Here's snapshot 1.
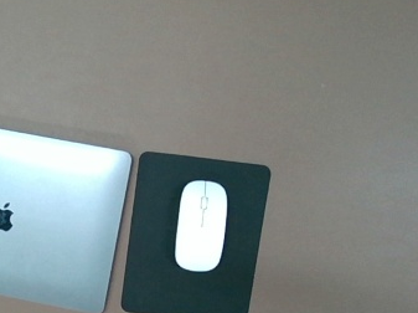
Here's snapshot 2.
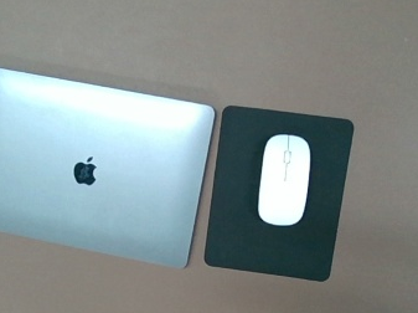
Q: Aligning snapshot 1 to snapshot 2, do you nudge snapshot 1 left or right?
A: right
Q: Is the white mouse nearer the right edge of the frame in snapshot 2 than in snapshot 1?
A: yes
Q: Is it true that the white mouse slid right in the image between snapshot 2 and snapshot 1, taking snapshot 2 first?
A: no
